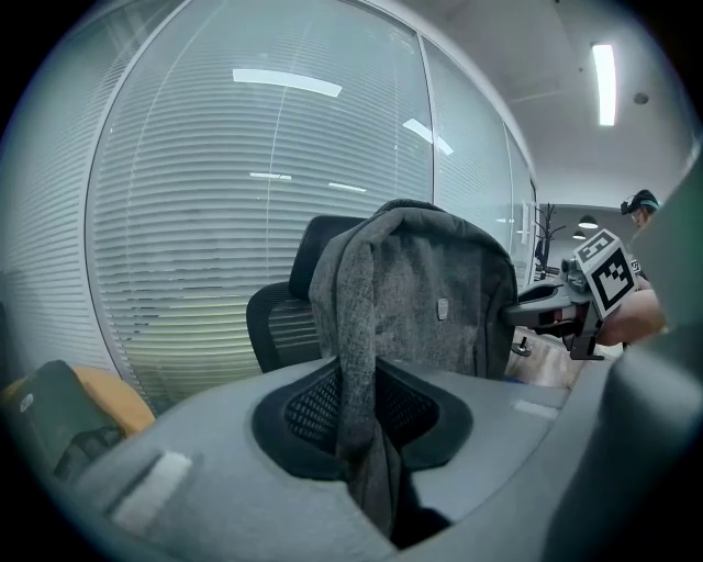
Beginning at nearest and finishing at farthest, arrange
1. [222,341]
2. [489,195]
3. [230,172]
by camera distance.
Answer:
[230,172]
[222,341]
[489,195]

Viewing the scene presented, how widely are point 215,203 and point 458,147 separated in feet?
3.088

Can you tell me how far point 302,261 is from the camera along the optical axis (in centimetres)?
26.4

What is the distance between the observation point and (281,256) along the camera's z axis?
382 mm

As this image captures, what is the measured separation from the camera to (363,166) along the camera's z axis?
417 millimetres

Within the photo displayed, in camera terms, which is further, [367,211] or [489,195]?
[489,195]

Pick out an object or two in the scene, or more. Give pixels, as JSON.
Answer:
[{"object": "bag", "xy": [434, 312]}]

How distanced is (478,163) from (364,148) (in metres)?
0.731

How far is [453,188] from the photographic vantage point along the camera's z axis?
583 mm

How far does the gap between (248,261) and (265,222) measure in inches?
3.91

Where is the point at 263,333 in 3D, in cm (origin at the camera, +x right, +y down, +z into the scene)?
(-17.4, 10.6, 29.2)

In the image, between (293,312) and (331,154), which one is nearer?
(293,312)

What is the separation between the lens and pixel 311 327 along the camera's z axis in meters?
0.339

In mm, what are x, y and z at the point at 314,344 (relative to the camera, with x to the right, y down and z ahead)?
(-82, 143, 343)

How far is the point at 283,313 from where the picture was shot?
0.314 metres

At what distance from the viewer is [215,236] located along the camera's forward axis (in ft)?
0.987

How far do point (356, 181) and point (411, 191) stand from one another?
0.207 metres

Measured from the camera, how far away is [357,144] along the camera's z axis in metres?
0.394
